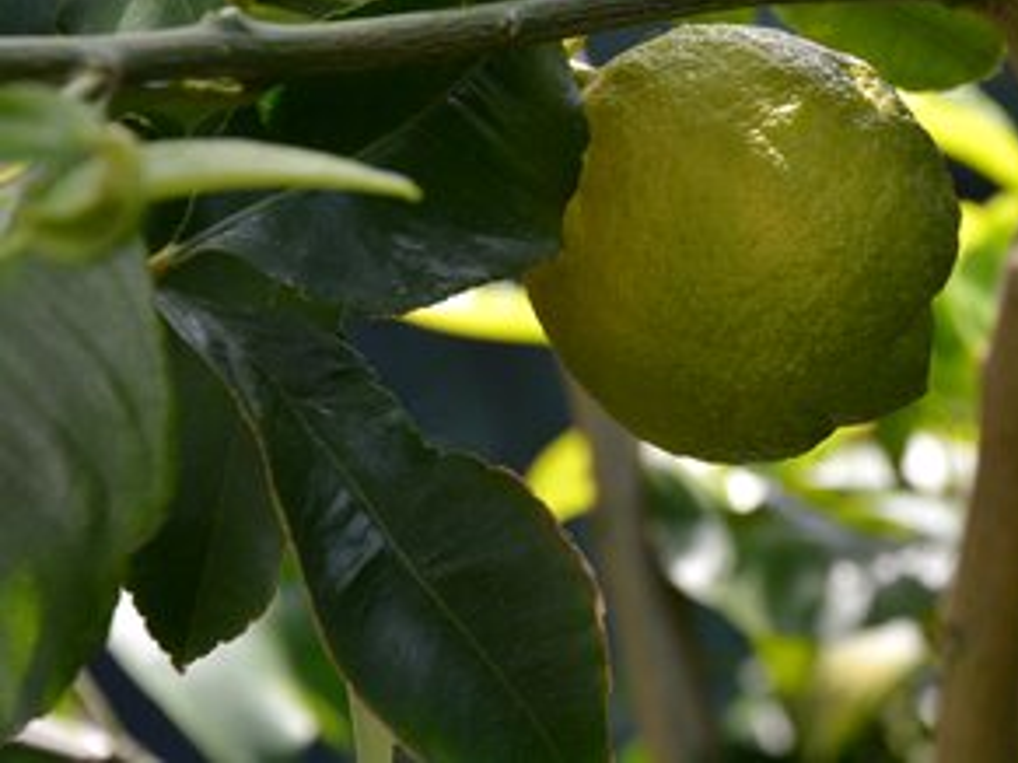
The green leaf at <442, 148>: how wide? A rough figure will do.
About 4cm
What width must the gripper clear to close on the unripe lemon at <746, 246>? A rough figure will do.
About 7cm
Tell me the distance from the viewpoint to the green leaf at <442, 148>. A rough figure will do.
About 66cm
